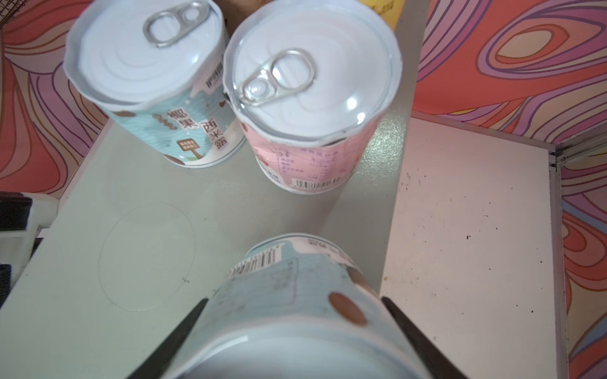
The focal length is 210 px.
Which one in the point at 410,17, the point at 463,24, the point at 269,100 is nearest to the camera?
the point at 269,100

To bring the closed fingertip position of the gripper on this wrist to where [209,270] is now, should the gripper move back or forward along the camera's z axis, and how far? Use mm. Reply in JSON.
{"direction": "forward", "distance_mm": 34}

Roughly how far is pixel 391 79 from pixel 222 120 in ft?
0.288

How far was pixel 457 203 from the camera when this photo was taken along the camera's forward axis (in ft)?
1.574

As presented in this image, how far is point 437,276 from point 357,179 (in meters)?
0.433

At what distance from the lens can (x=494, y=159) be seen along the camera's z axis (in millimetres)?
506

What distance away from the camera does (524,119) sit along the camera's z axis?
1.644 ft

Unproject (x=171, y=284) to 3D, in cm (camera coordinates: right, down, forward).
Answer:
(-7.1, 5.3, 12.7)

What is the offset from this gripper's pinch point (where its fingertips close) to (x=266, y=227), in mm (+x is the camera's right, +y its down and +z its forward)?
(-14, -28, 39)

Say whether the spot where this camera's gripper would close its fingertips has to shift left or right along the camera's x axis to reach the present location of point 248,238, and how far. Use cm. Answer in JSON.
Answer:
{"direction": "left", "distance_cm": 2.6}

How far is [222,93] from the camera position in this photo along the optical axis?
112 mm

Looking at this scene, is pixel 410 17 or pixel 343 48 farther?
pixel 410 17

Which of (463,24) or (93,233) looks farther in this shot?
(463,24)

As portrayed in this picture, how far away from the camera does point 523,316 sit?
410 mm

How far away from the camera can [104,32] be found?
0.105 metres

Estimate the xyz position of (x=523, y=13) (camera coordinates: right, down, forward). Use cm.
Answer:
(38.3, -27.0, 35.1)

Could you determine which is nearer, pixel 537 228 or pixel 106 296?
pixel 106 296

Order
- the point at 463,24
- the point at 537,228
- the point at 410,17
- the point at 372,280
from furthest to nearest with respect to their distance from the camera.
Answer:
1. the point at 537,228
2. the point at 463,24
3. the point at 410,17
4. the point at 372,280

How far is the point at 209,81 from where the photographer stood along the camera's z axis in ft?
0.331

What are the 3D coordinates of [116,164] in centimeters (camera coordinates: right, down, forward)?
(-12.5, -1.7, 15.2)

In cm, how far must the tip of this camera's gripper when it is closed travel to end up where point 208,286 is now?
5.6

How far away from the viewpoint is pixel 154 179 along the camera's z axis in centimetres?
14.7

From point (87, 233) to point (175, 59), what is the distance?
0.401 ft

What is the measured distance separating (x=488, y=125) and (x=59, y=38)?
1.073 m

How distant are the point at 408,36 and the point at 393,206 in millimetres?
135

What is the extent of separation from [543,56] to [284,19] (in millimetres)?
568

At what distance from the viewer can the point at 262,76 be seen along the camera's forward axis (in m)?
0.093
